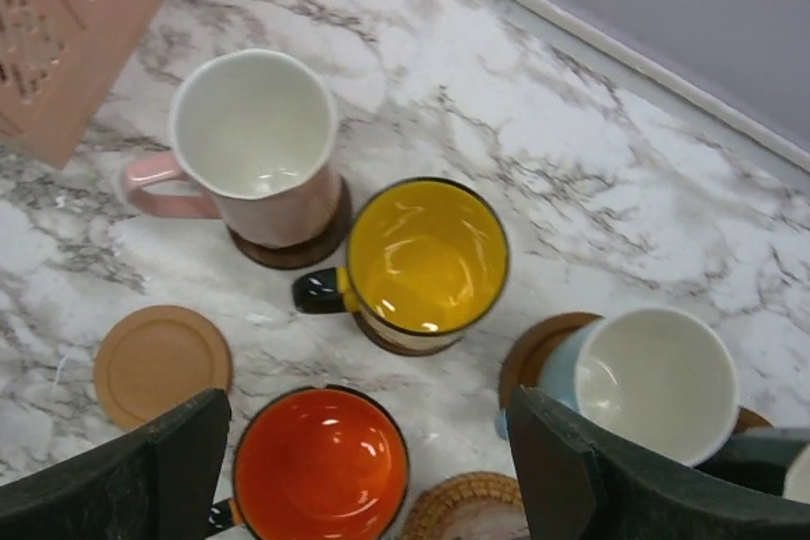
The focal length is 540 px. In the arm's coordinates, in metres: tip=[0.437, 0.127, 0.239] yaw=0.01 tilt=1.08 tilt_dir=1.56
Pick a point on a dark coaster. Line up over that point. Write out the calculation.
Dark coaster: at (309, 252)
Where the gripper would land: (364, 418)
Error right in the picture ≈ -0.038 m
Error up in the picture ≈ 0.115 m
Picture right, in the arm's axes = (cos(yaw), sin(yaw)) = (cos(0.01), sin(0.01)) = (1.000, 0.010)
Picture up, in the arm's axes = (-sin(yaw), cos(yaw)) = (-0.010, 1.000)
Move = error right × picture right + error up × picture up = -0.038 × (1.000, 0.010) + 0.115 × (-0.010, 1.000) = (-0.039, 0.115) m
Goal = tip + move = (0.437, 0.127) + (-0.039, 0.115) = (0.398, 0.242) m
Distance to move = √((-0.039)² + 0.115²) = 0.121 m
Lined up already (within 0.02 m)? 0.121 ≥ 0.02, so no
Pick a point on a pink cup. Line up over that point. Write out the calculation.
Pink cup: at (254, 115)
Where the gripper would land: (364, 418)
Error right in the picture ≈ -0.061 m
Error up in the picture ≈ 0.165 m
Picture right, in the arm's axes = (cos(yaw), sin(yaw)) = (cos(0.01), sin(0.01)) = (1.000, 0.010)
Picture up, in the arm's axes = (-sin(yaw), cos(yaw)) = (-0.010, 1.000)
Move = error right × picture right + error up × picture up = -0.061 × (1.000, 0.010) + 0.165 × (-0.010, 1.000) = (-0.063, 0.164) m
Goal = tip + move = (0.437, 0.127) + (-0.063, 0.164) = (0.374, 0.291) m
Distance to move = √((-0.063)² + 0.164²) = 0.176 m
Lined up already (within 0.02 m)? 0.176 ≥ 0.02, so no
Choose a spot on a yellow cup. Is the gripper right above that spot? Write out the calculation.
Yellow cup: at (424, 273)
Where the gripper would land: (364, 418)
Error right in the picture ≈ 0.041 m
Error up in the picture ≈ 0.100 m
Picture right, in the arm's axes = (cos(yaw), sin(yaw)) = (cos(0.01), sin(0.01)) = (1.000, 0.010)
Picture up, in the arm's axes = (-sin(yaw), cos(yaw)) = (-0.010, 1.000)
Move = error right × picture right + error up × picture up = 0.041 × (1.000, 0.010) + 0.100 × (-0.010, 1.000) = (0.040, 0.100) m
Goal = tip + move = (0.437, 0.127) + (0.040, 0.100) = (0.477, 0.227) m
Distance to move = √(0.040² + 0.100²) = 0.108 m
Lined up (within 0.02 m)? 0.108 ≥ 0.02, so no
